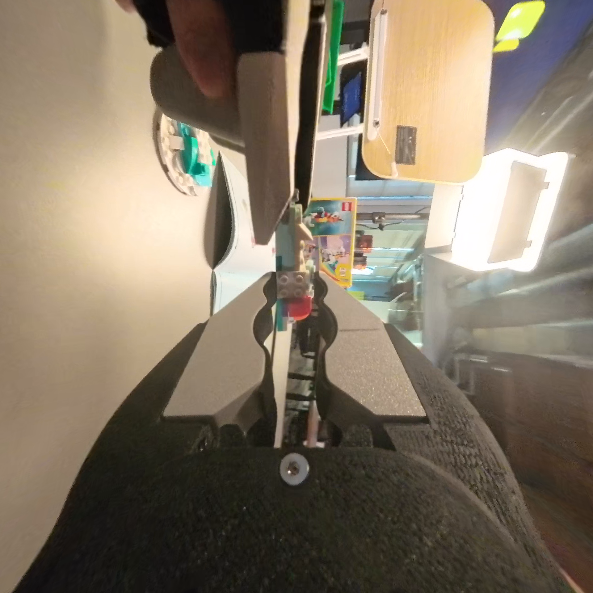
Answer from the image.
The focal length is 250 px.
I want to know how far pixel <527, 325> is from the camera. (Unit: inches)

around 107in

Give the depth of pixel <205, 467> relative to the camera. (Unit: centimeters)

around 5cm

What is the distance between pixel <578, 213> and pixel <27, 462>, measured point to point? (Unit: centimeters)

around 392cm

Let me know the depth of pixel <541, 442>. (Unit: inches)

around 110in

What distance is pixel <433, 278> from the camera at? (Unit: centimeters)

around 492cm

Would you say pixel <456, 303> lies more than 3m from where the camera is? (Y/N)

Y

